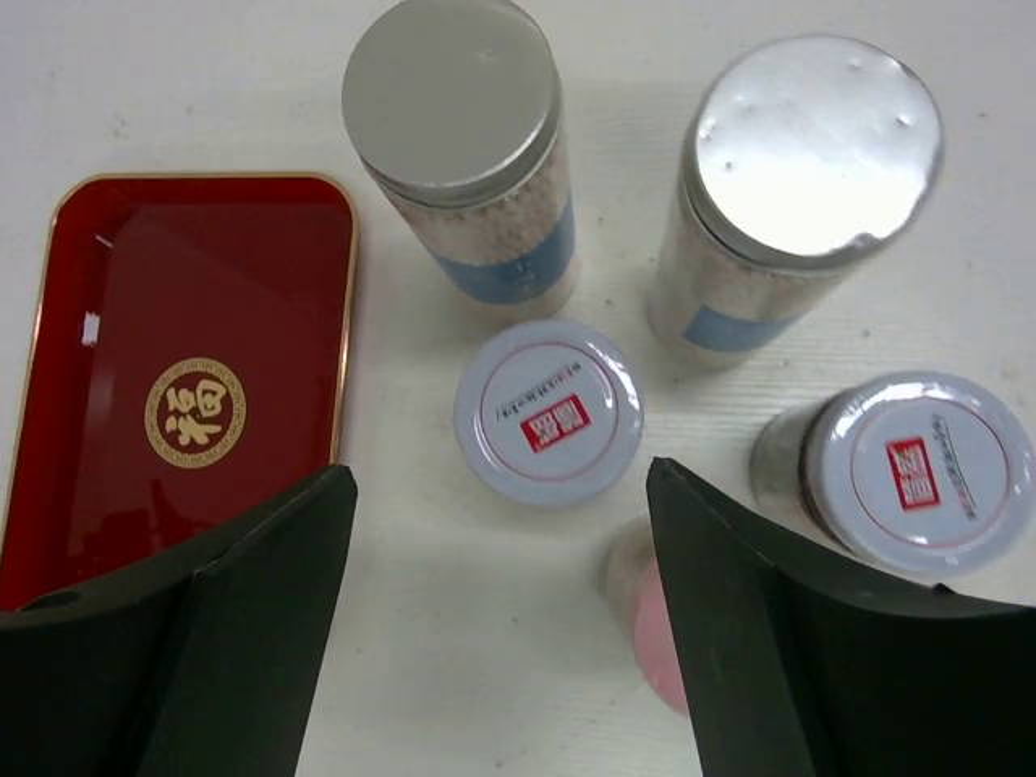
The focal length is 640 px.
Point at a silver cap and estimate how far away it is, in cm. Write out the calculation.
Pixel: (815, 144)
Edge pixels: (751, 259), (872, 47)
Apparent size = √((872 - 751)² + (259 - 47)²) = 244 px
Physical size ≈ 5.7 cm
Depth = focal length × physical size / apparent size = 640 × 5.7 / 244 = 15.0 cm
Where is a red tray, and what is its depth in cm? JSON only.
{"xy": [185, 384], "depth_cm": 32.3}
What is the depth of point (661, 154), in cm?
30.8
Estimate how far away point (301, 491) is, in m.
0.124
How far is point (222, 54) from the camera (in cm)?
34.9
